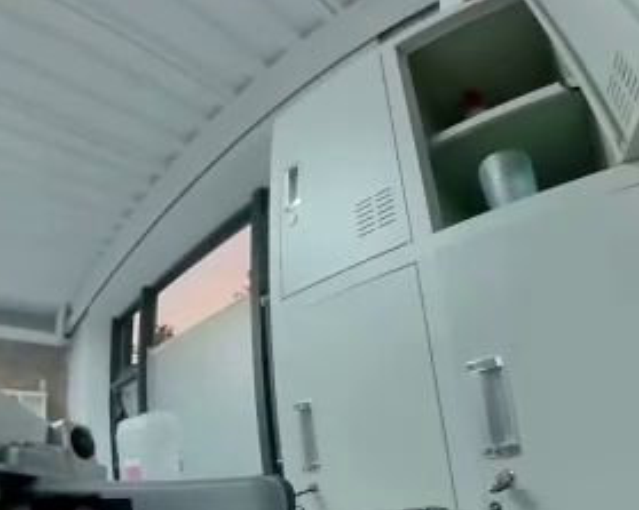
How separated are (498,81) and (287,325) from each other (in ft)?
2.18

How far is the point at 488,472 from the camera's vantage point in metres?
0.28

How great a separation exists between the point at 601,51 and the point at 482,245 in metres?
0.28

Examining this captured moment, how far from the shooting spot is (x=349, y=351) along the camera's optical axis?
0.47 metres

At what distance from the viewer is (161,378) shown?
2642mm

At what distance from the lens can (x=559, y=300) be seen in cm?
29.3

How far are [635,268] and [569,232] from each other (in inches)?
3.21

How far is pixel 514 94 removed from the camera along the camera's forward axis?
698mm

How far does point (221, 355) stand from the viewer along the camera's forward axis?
2.08 m

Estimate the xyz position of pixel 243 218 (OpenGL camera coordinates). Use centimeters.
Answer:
(-48.9, 24.1, -236.1)

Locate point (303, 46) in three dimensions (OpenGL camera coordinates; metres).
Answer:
(-0.119, 1.026, -1.703)

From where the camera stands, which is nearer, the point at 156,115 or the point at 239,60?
the point at 239,60

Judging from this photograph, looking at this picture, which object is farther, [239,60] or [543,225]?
[239,60]

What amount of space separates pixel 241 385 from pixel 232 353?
0.22m

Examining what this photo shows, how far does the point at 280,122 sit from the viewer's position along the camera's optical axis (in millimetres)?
817

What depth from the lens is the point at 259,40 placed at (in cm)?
169.3

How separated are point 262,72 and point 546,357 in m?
1.97

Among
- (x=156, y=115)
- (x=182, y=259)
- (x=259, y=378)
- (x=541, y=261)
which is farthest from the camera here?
(x=182, y=259)

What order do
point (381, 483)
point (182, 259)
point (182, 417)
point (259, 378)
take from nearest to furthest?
point (381, 483) < point (259, 378) < point (182, 417) < point (182, 259)

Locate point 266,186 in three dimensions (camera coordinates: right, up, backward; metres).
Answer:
(-0.321, 0.415, -2.201)

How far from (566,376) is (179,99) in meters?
2.21

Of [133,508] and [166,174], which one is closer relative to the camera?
[133,508]

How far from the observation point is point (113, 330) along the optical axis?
3.63 metres
